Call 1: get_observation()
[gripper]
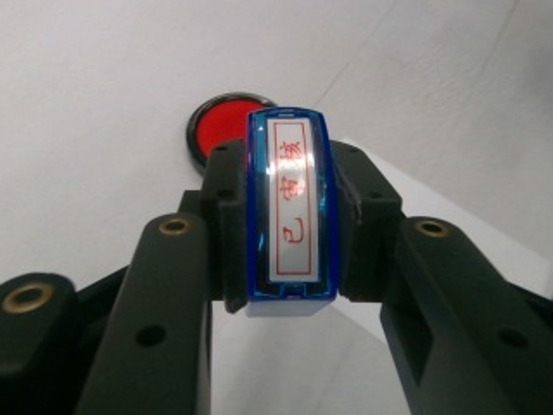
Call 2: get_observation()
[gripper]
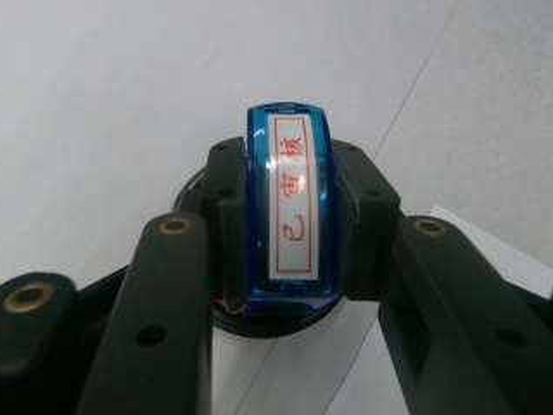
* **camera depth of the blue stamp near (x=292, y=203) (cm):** 9.8
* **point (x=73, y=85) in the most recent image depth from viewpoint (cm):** 16.6
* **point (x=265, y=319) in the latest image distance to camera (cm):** 12.5
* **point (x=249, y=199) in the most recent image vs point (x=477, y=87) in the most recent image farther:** point (x=477, y=87) in the most recent image
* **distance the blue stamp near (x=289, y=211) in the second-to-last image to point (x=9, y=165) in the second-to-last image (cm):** 19.8
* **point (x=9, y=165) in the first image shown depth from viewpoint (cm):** 21.1
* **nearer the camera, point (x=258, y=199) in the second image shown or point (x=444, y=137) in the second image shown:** point (x=258, y=199) in the second image shown
